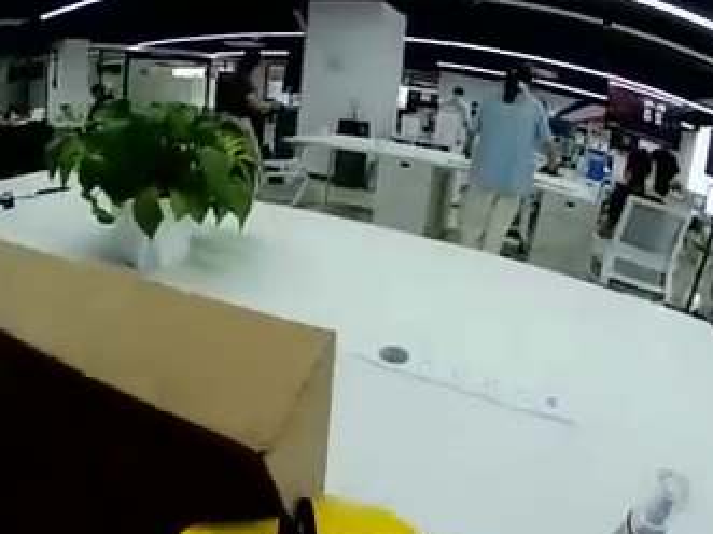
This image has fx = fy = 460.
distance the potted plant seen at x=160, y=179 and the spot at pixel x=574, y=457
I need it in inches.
about 26.0 in

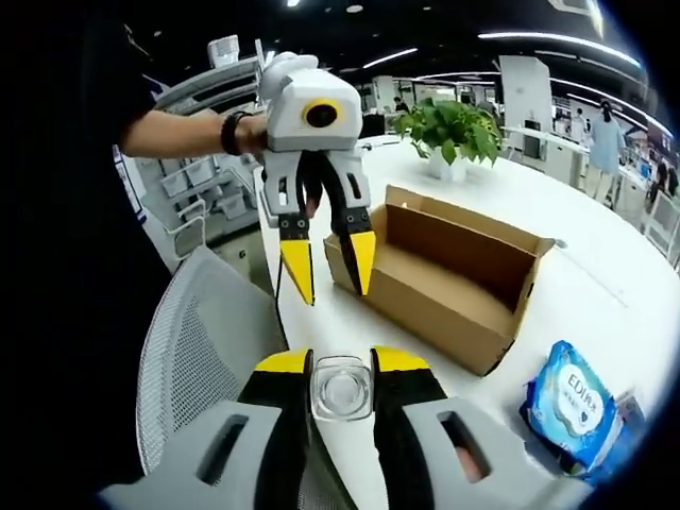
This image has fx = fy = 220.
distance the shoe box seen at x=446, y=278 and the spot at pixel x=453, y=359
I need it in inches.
about 5.7 in

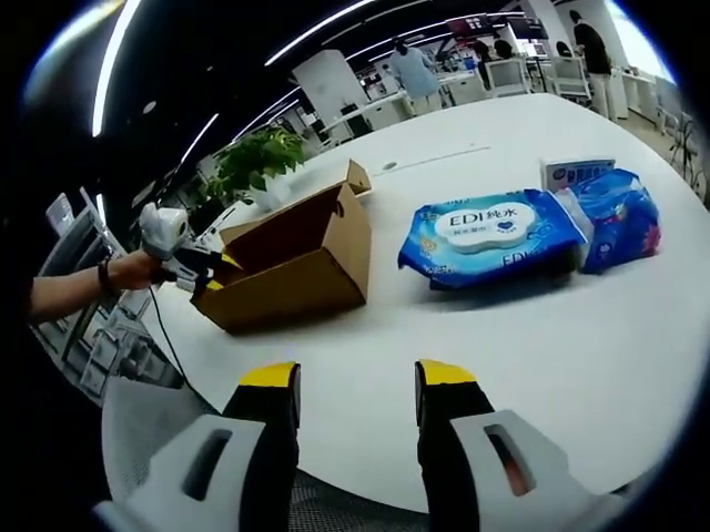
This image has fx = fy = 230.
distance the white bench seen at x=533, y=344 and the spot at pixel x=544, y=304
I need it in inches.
about 1.6 in

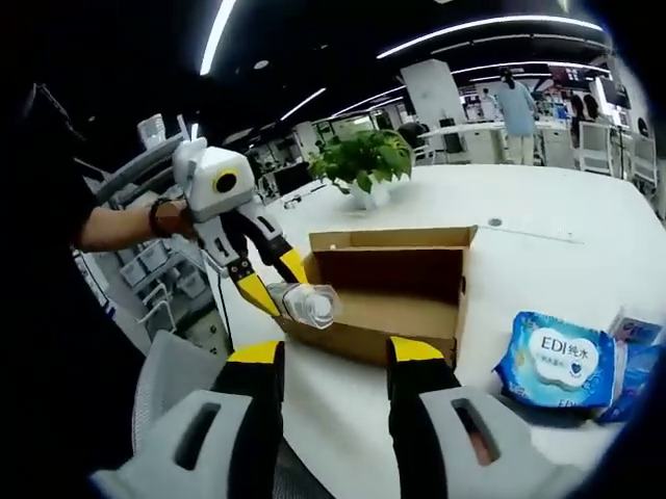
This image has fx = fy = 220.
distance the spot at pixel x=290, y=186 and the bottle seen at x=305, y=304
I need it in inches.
about 121.6 in

